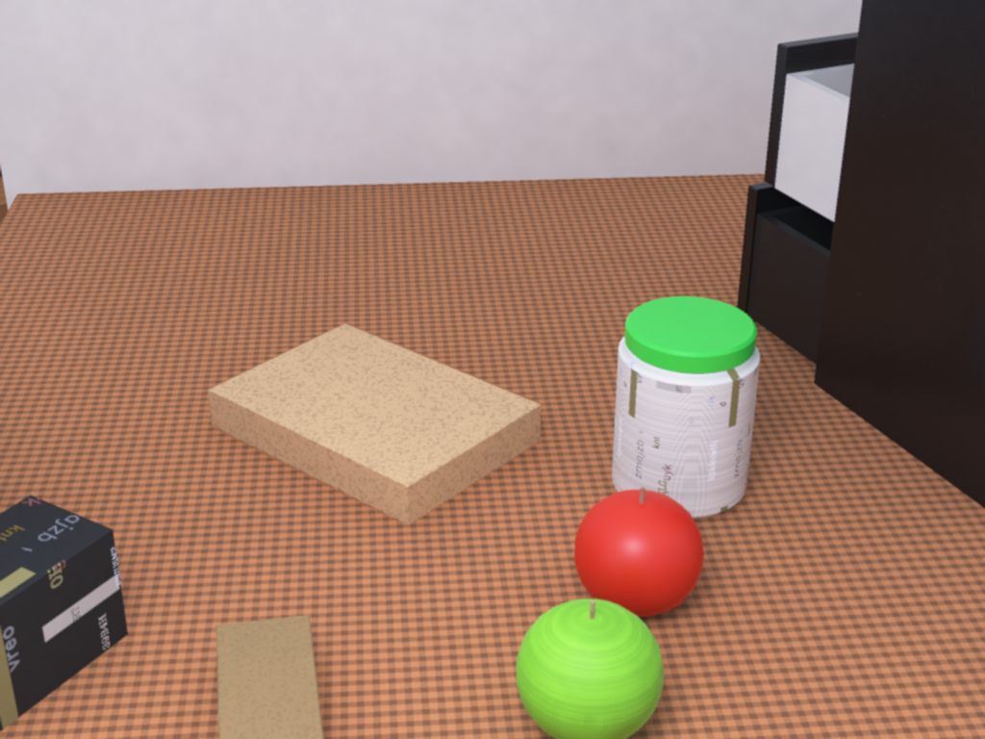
Depth reading at the jar at (x=686, y=402)?
[A] 89.1 centimeters
[B] 147.1 centimeters
[A] 89.1 centimeters
Compared to the spot at (x=589, y=634), how much farther from the lens is the box at (x=376, y=420)?
[A] 25.8 centimeters
[B] 7.8 centimeters
[C] 14.2 centimeters
[A] 25.8 centimeters
Tell me whether the spot at (x=152, y=210) is closer to the camera than the spot at (x=796, y=287).
[A] No
[B] Yes
[A] No
Between the spot at (x=934, y=132) and the spot at (x=215, y=215), which is further from where the shot was taken?
[A] the spot at (x=934, y=132)
[B] the spot at (x=215, y=215)
[B] the spot at (x=215, y=215)
The spot at (x=733, y=203) is how far from the camera?
[A] 141.1 centimeters
[B] 69.0 centimeters
[C] 98.7 centimeters
[A] 141.1 centimeters
